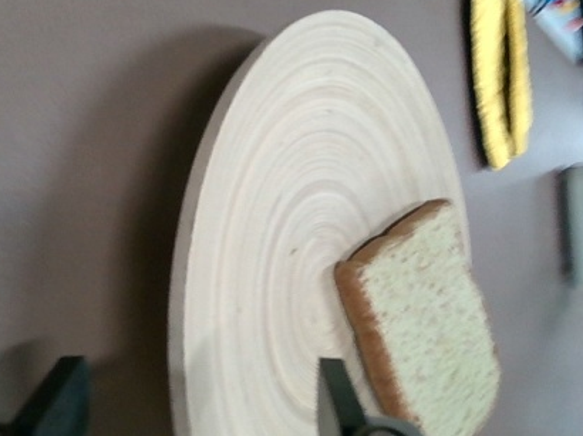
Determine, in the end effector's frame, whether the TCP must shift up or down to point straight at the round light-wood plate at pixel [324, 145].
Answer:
up
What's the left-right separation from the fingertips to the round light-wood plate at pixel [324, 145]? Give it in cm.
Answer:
5.9cm right
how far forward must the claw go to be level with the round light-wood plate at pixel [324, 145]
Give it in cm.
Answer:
approx. 15.1cm
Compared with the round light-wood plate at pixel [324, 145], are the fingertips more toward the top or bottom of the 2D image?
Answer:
bottom
